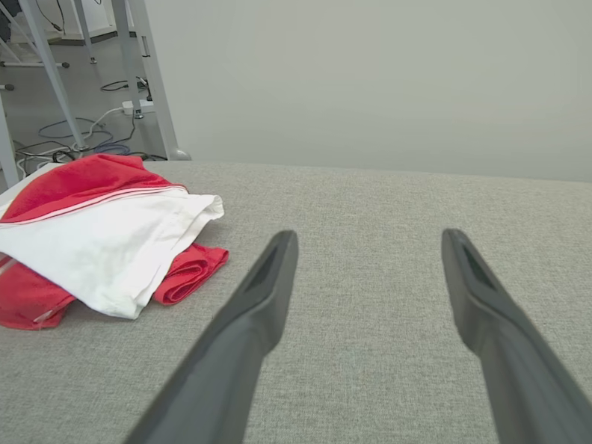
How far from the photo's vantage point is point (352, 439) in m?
0.199

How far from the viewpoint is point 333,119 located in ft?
2.171

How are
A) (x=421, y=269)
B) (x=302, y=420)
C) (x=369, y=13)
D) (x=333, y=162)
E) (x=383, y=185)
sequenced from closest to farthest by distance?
1. (x=302, y=420)
2. (x=421, y=269)
3. (x=383, y=185)
4. (x=369, y=13)
5. (x=333, y=162)

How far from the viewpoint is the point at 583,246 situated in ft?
0.993

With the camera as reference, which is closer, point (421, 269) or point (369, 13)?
point (421, 269)

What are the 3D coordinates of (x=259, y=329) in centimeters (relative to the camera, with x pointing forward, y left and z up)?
(7.9, 0.8, -2.3)

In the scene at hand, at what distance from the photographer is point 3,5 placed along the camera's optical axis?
2210 mm

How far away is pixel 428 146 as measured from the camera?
2.122 feet

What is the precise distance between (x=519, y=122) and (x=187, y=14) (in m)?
0.588

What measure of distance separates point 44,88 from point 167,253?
2145 mm

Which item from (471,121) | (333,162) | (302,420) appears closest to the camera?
(302,420)

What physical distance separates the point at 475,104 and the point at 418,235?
1.253 feet

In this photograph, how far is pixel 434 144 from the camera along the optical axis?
2.107 feet

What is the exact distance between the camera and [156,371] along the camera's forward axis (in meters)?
0.242

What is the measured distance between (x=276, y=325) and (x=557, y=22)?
64.4 centimetres

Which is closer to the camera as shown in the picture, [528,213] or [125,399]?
[125,399]

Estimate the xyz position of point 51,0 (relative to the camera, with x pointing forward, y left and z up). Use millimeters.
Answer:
(2539, 1582, 1444)

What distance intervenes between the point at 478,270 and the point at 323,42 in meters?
0.591

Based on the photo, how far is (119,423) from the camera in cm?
22.0

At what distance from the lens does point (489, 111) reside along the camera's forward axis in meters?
0.582

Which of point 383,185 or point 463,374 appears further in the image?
point 383,185

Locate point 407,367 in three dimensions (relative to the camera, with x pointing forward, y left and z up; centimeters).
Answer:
(22.6, -7.1, -9.3)

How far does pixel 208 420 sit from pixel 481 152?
2.249 ft
